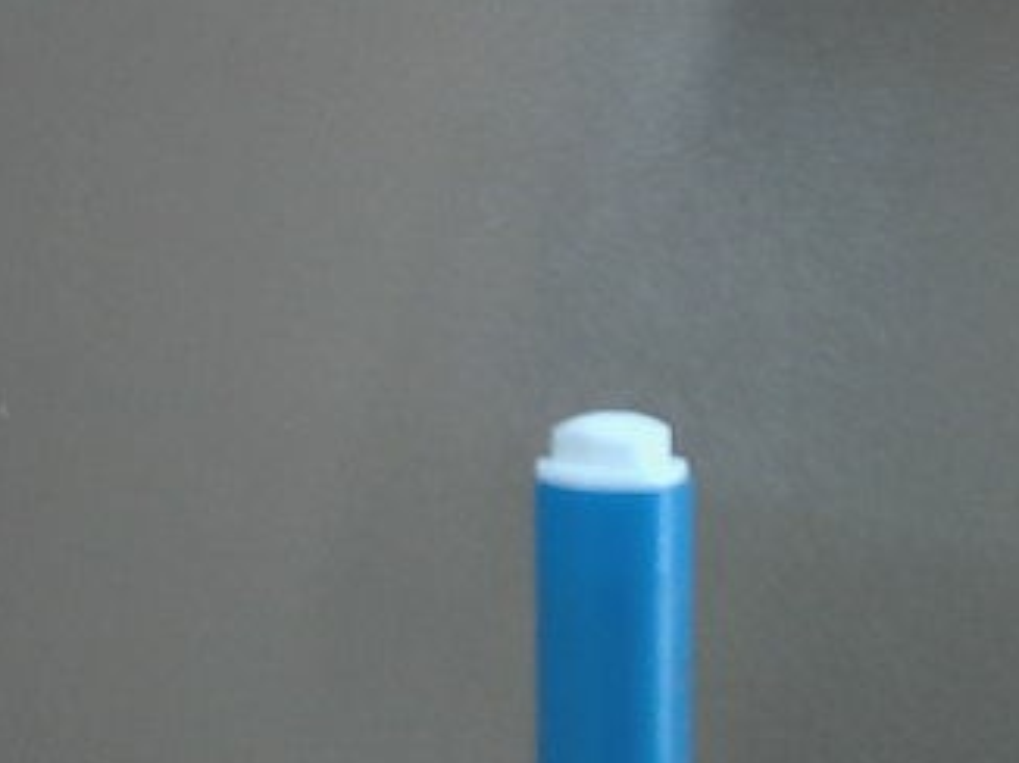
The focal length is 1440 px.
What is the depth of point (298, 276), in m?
0.35
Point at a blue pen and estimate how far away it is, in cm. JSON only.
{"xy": [614, 495], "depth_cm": 13.6}
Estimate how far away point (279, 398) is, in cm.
34.1
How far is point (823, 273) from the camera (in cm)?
34.6
